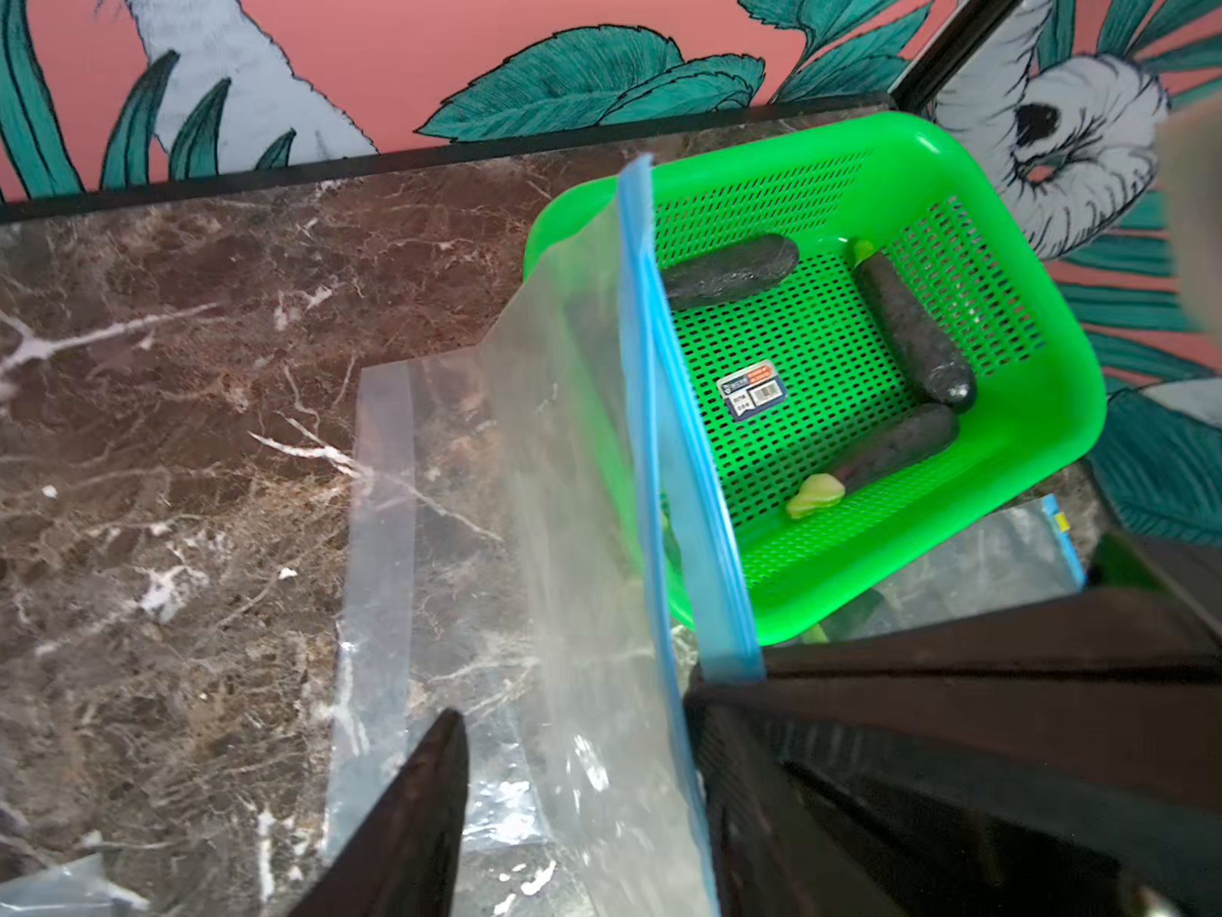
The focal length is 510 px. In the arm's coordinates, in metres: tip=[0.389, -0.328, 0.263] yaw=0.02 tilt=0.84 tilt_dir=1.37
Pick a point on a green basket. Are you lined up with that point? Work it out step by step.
Green basket: at (1058, 406)
Spot straight below the gripper: (492, 669)
Offset right in the image ≈ 0.389 m
Offset up in the image ≈ 0.162 m
Image right, in the arm's axes = (cos(yaw), sin(yaw)) = (cos(0.02), sin(0.02)) = (1.000, 0.020)
Image up, in the arm's axes = (-sin(yaw), cos(yaw)) = (-0.020, 1.000)
Move = offset right × image right + offset up × image up = 0.389 × (1.000, 0.020) + 0.162 × (-0.020, 1.000) = (0.386, 0.170) m
New position = tip + move = (0.389, -0.328) + (0.386, 0.170) = (0.775, -0.158) m
Length of the move = √(0.386² + 0.170²) = 0.422 m
Lined up (within 0.02 m)? 0.422 ≥ 0.02, so no
